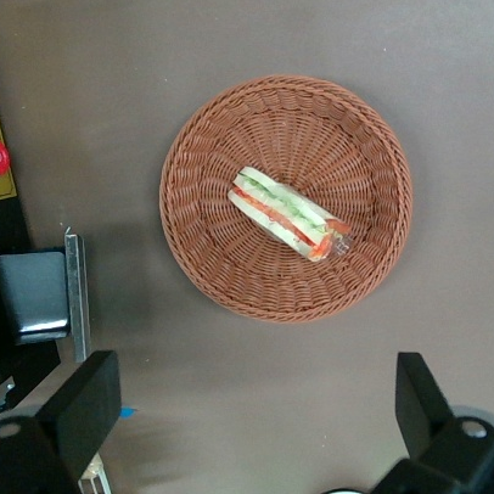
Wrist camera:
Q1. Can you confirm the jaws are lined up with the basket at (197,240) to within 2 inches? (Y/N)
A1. N.

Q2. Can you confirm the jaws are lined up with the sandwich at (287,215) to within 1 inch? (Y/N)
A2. Y.

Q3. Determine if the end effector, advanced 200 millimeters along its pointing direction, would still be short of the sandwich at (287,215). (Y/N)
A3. Y.

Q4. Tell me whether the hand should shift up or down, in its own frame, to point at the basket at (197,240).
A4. down

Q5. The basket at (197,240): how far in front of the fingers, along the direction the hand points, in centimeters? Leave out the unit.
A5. 41.7

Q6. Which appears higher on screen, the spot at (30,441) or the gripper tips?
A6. The gripper tips.

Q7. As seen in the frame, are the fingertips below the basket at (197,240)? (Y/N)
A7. Y.

